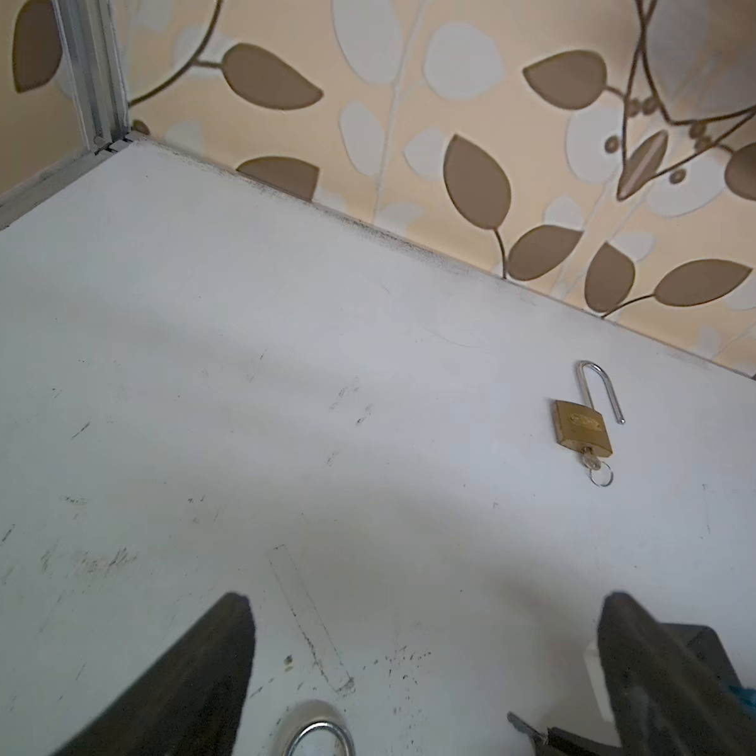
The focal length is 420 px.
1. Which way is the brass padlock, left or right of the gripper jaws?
right
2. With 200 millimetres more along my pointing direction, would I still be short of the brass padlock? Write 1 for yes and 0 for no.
1
